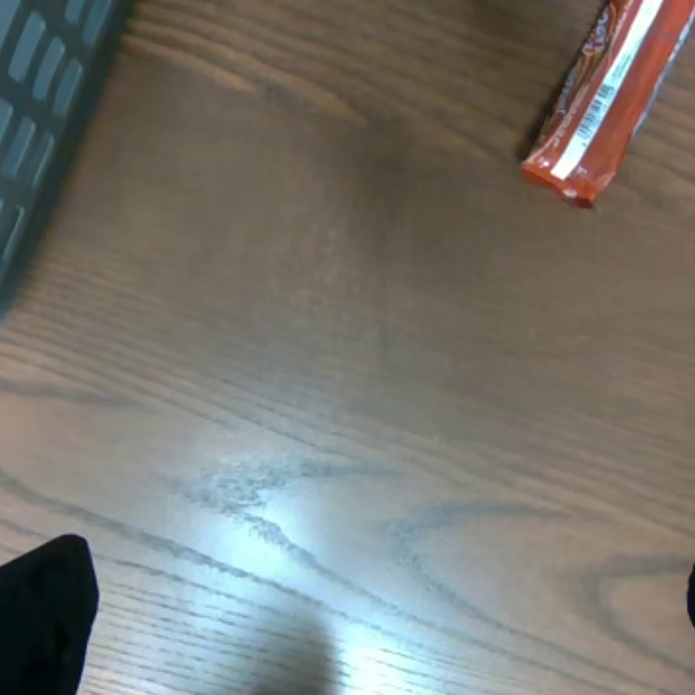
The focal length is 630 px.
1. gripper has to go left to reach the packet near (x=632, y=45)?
No
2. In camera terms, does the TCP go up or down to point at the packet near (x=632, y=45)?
Up
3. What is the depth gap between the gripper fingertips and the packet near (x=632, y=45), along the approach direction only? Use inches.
11.4 inches
